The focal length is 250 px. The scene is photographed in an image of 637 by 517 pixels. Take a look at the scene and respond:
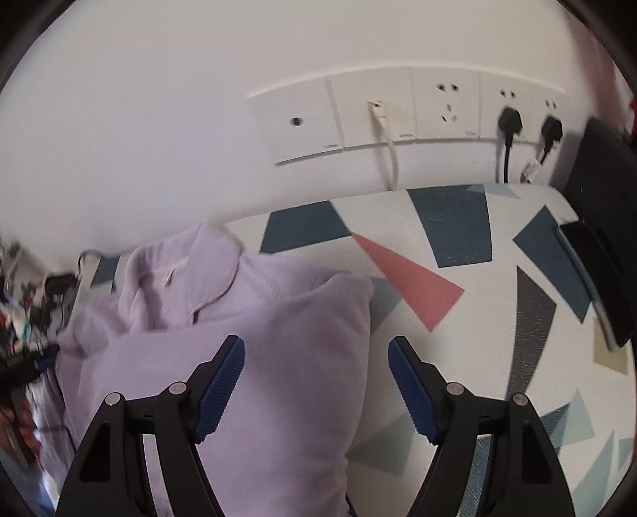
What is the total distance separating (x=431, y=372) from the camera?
7.9 cm

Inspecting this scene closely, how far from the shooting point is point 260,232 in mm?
293

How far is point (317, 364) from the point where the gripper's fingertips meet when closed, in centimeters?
3.0

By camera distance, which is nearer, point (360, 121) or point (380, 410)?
point (380, 410)

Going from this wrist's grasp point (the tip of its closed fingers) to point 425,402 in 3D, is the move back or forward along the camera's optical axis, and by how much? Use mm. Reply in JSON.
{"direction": "back", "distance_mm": 62}

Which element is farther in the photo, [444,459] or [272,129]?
[272,129]

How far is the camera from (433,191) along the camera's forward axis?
0.841 ft

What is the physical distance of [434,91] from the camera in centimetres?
17.3

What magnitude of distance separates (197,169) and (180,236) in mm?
93

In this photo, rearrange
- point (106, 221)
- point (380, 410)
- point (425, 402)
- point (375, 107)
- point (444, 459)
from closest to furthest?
point (444, 459) < point (425, 402) < point (380, 410) < point (375, 107) < point (106, 221)

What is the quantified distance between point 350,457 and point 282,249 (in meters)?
0.213

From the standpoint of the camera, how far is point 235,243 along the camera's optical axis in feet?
0.872

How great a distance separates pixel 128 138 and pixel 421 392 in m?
0.382

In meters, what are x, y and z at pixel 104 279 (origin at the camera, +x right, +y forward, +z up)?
(-0.419, 0.359, -0.017)

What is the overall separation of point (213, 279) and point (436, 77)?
313mm

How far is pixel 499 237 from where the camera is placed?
0.198 m

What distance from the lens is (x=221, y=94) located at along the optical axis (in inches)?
7.61

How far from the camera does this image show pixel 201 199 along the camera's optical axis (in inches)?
12.17

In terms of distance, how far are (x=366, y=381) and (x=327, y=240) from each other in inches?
5.96

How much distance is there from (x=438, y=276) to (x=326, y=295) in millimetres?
104

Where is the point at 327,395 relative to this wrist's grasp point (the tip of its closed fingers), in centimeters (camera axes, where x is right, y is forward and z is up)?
(0.8, 0.8, -4.0)

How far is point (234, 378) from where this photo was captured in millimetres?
96

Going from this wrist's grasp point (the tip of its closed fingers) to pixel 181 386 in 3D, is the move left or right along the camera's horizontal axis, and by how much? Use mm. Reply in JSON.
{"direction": "left", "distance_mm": 47}

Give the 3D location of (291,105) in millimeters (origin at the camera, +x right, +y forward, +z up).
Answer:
(-21, 204, 167)

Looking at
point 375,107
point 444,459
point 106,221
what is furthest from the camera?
point 106,221

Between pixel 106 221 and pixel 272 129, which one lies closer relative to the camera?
pixel 272 129

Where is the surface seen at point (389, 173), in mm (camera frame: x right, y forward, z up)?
(92, 270, 118)
